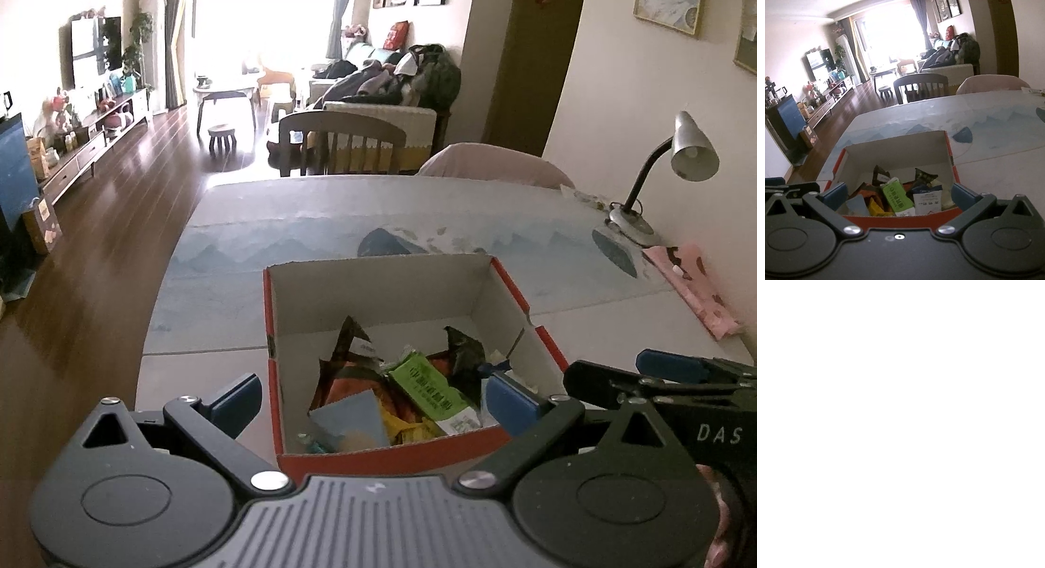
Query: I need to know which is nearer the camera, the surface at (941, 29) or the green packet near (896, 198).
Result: green packet near (896, 198)
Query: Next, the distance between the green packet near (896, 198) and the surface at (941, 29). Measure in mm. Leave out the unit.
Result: 4425
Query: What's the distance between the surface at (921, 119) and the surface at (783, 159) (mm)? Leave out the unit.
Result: 2010
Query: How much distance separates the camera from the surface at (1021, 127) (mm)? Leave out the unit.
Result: 477
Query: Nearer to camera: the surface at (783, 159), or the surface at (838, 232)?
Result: surface at (838, 232)
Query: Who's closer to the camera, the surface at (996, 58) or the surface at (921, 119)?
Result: surface at (921, 119)
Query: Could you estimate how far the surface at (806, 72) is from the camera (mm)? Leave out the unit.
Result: 2737
